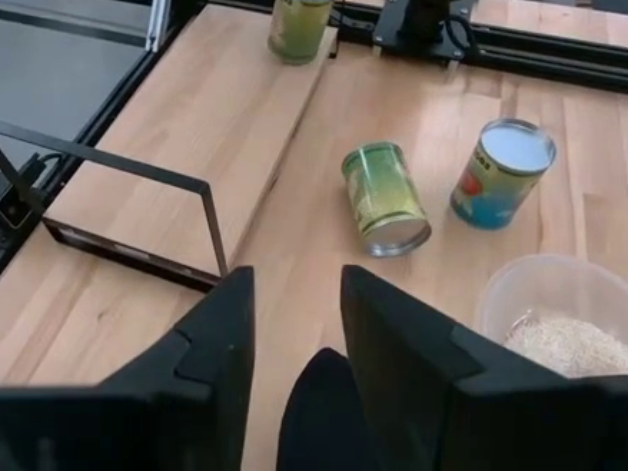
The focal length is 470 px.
Facing the camera, which way do I nudge the tomato-labelled can at pixel x=509, y=162 so it gets nearer the green-labelled can at pixel x=392, y=222, my right or left?

right

Does the left side of the frame lie nearer to the tomato-labelled can at pixel x=509, y=162 than the right side does?

no

Viewing the camera frame correctly, on which side of the gripper is the green-labelled can at pixel x=392, y=222, right or left?

right

